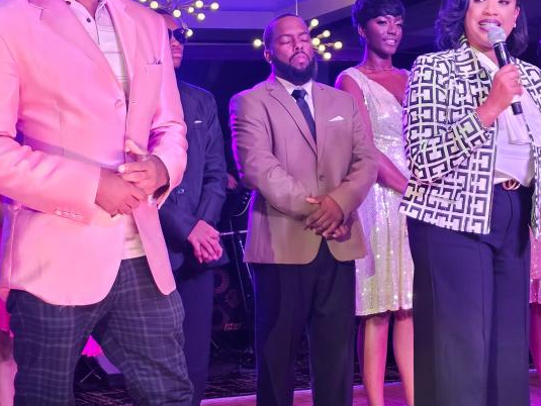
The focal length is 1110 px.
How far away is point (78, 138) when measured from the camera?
8.86 feet

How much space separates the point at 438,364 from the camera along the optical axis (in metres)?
2.96

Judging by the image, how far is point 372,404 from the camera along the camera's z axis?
460 centimetres

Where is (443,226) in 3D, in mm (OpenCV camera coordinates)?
(463, 63, 2950)

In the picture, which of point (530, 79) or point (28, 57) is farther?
point (530, 79)

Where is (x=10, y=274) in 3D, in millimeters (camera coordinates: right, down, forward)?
(-615, 170, 2682)

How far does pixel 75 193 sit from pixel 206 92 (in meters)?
1.74

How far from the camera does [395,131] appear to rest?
15.3 ft

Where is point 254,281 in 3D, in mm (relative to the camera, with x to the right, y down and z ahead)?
(-62, 305, 4321)

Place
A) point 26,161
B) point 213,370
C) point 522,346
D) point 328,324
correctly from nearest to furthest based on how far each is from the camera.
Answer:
point 26,161 → point 522,346 → point 328,324 → point 213,370

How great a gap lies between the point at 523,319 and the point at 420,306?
34cm

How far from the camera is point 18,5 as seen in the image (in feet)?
8.89

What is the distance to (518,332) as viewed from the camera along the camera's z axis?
3137mm

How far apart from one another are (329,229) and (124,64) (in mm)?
1502

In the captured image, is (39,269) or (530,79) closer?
(39,269)

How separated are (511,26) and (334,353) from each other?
5.37ft

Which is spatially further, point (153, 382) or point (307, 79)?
point (307, 79)

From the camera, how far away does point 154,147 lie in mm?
2870

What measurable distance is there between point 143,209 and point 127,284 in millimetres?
189

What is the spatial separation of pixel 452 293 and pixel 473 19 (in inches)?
30.3

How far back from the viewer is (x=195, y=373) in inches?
158

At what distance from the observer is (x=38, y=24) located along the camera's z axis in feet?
8.83

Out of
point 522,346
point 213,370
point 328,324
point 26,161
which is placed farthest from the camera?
point 213,370
